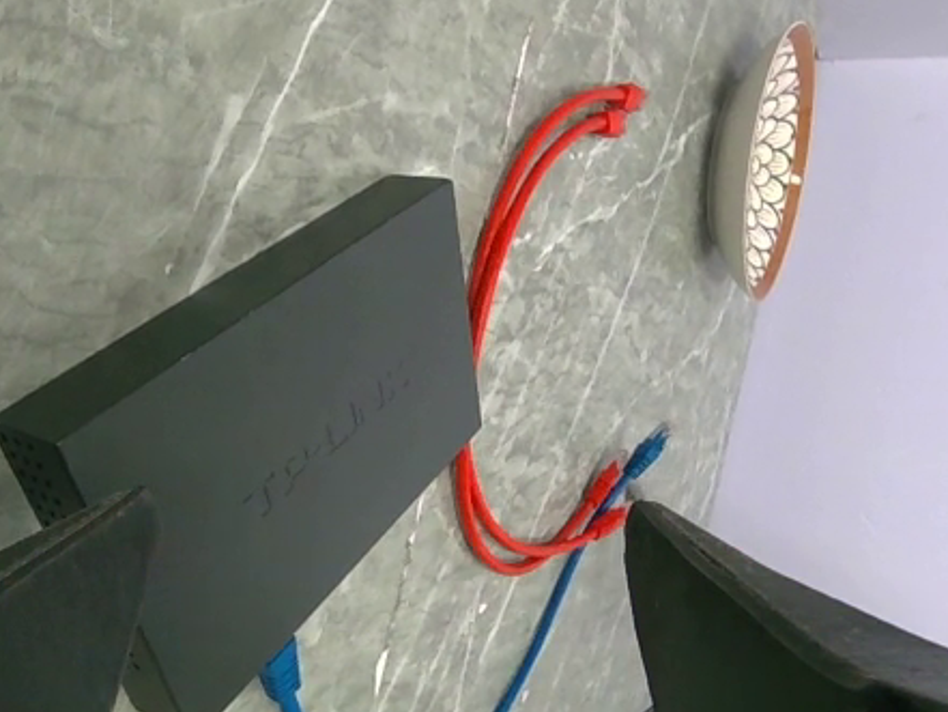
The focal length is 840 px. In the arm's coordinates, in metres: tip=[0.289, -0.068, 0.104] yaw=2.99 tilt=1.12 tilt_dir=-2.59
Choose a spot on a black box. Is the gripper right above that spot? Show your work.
Black box: at (299, 396)
Where the gripper would land: (127, 447)
Gap right in the image ≈ 0.058 m
Gap up in the image ≈ 0.000 m
Image right, in the arm's axes = (cos(yaw), sin(yaw)) = (cos(2.99), sin(2.99)) = (-0.989, 0.151)
Image up, in the arm's axes = (-sin(yaw), cos(yaw)) = (-0.151, -0.989)
Move = gap right × image right + gap up × image up = 0.058 × (-0.989, 0.151) + 0.000 × (-0.151, -0.989) = (-0.057, 0.009) m
Target = tip + move = (0.289, -0.068) + (-0.057, 0.009) = (0.232, -0.059) m
Length of the move = √((-0.057)² + 0.009²) = 0.058 m
Lined up (within 0.02 m)? 0.058 ≥ 0.02, so no
